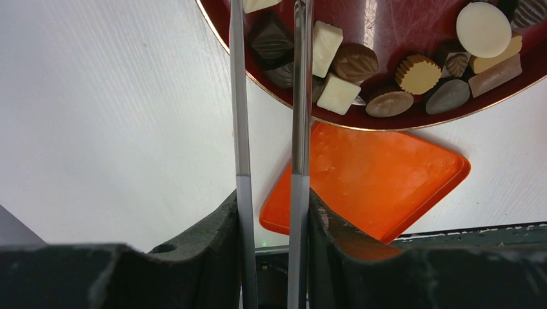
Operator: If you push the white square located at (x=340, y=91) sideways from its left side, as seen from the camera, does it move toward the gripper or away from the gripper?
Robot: away from the gripper
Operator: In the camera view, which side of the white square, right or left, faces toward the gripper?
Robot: left
